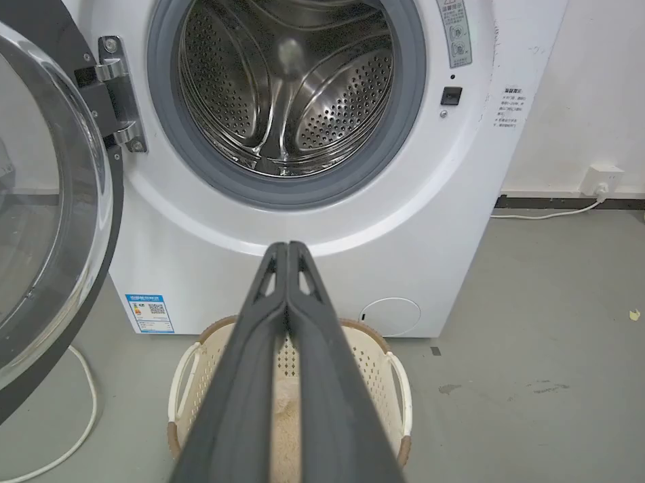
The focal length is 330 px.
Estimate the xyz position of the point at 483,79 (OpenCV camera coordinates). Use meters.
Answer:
(0.191, -0.194, 0.401)

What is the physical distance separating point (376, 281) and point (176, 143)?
379mm

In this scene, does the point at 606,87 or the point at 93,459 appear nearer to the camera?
the point at 93,459

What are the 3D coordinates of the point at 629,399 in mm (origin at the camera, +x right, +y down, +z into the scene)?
(562, 290, 626)

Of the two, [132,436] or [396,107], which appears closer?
[396,107]

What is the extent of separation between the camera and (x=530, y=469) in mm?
525

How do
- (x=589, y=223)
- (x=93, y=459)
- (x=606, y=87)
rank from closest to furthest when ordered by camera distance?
(x=93, y=459)
(x=606, y=87)
(x=589, y=223)

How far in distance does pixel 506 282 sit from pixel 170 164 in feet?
2.692

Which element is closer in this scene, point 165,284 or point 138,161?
point 138,161

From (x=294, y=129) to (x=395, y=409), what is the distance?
60.3cm

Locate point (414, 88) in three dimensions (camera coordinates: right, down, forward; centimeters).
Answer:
(11.1, -18.7, 40.7)

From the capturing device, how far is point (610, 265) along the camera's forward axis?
938 millimetres

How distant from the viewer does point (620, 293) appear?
849 millimetres

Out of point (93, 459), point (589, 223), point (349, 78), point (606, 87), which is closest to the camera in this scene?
point (93, 459)

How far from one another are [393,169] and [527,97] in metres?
0.176

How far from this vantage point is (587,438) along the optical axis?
56.6 centimetres

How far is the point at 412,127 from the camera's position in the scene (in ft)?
1.450

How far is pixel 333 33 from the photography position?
2.070 feet

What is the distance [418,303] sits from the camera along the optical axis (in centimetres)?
61.4

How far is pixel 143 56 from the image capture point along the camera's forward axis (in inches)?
14.43

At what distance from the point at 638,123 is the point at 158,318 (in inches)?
54.98

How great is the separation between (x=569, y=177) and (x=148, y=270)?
1242 mm

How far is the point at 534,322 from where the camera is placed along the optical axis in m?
0.768
